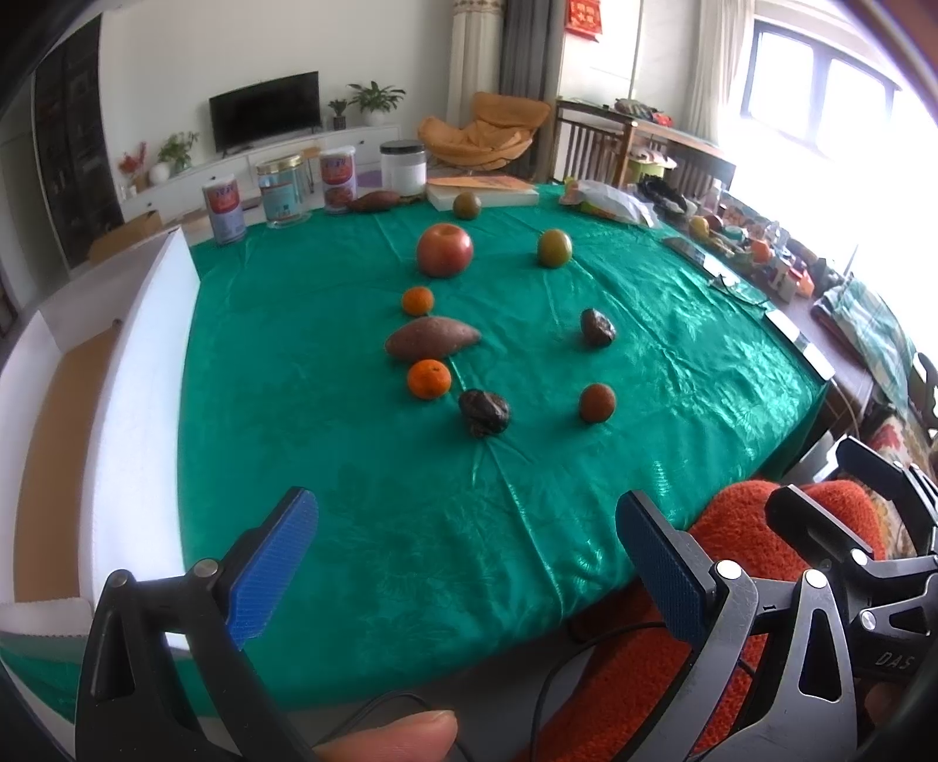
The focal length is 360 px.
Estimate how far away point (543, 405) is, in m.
0.296
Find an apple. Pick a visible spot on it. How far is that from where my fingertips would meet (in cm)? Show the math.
Where the fingertips would meet: pixel (464, 482), depth ≈ 13.1 cm
Apple: pixel (444, 249), depth ≈ 38.6 cm
Forward = object depth - fingertip depth = 38.6 - 13.1 = 25.5 cm
Right of the fingertips ≈ -2.3 cm
Down from the fingertips ≈ -19.0 cm
Straight-line distance = sqrt(forward^2 + right^2 + down^2) = sqrt(25.5^2 + (-2.3)^2 + (-19.0)^2) = 31.9 cm
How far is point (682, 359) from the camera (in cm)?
35.0
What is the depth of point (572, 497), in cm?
24.1
